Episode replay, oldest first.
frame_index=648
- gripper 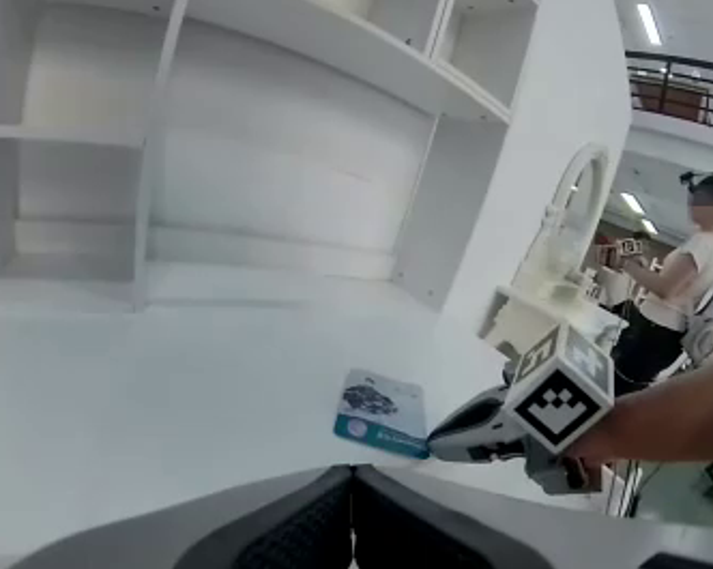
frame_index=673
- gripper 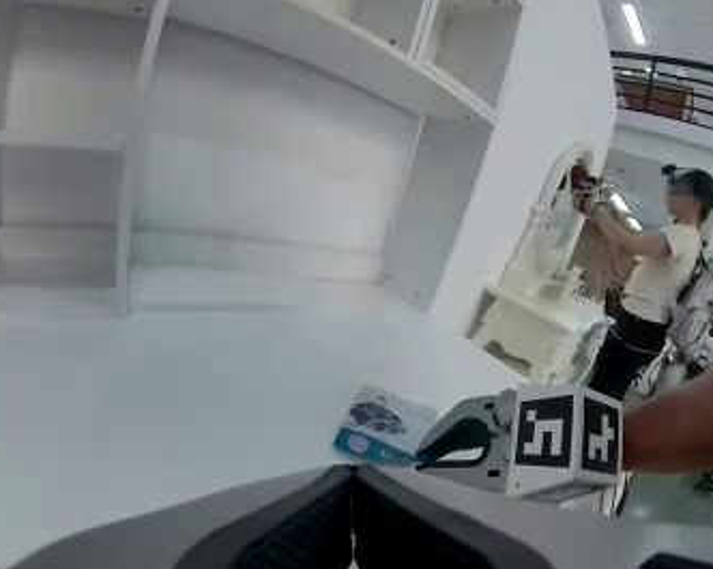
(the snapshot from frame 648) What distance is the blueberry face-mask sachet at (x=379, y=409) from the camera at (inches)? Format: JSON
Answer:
{"value_in": 15.7}
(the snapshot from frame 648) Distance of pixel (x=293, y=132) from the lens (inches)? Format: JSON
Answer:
{"value_in": 27.5}
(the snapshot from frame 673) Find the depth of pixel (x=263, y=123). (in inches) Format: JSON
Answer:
{"value_in": 26.1}
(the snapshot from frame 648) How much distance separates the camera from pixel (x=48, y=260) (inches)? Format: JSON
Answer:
{"value_in": 18.9}
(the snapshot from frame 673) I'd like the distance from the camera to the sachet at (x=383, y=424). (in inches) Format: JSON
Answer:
{"value_in": 15.1}
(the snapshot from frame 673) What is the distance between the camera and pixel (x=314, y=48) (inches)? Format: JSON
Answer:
{"value_in": 21.9}
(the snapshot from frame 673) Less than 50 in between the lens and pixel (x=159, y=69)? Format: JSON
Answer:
{"value": true}
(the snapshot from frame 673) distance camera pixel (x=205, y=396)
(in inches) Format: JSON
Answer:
{"value_in": 13.5}
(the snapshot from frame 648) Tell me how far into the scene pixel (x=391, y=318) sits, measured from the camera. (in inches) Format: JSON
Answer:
{"value_in": 28.1}
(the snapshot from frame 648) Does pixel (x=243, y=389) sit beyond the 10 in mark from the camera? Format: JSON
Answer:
{"value": true}
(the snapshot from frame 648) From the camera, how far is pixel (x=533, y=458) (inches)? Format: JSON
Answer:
{"value_in": 9.7}
